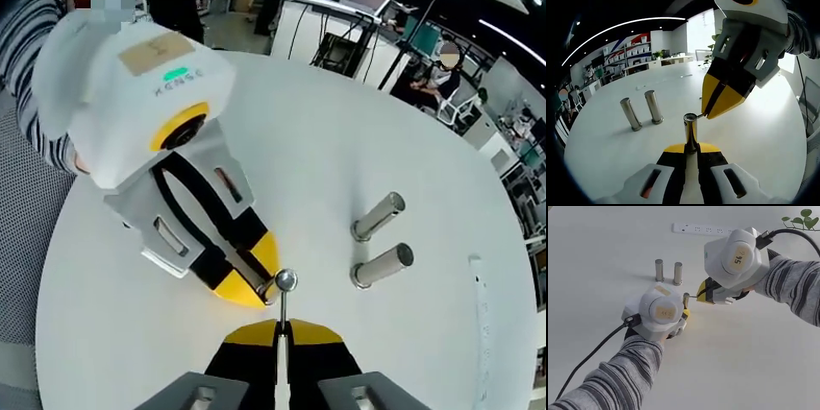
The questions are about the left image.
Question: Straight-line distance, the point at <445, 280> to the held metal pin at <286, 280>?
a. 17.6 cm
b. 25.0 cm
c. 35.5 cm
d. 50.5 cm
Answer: b

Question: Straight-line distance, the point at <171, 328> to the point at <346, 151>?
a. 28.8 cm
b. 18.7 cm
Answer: a

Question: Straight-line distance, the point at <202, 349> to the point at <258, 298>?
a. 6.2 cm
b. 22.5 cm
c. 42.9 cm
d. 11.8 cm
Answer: a

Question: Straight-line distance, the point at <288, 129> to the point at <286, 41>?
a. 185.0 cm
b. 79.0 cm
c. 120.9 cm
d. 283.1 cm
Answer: a

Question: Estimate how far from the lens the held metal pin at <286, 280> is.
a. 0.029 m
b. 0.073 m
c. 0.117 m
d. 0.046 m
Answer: c

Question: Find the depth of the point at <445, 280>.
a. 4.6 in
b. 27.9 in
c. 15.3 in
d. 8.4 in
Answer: d

